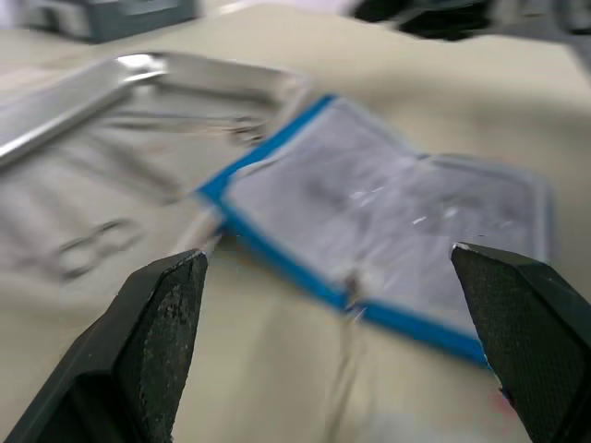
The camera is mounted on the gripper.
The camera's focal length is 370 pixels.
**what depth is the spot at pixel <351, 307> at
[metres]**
0.143 m

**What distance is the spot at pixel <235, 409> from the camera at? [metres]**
0.114 m

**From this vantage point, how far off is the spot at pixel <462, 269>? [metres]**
0.097 m

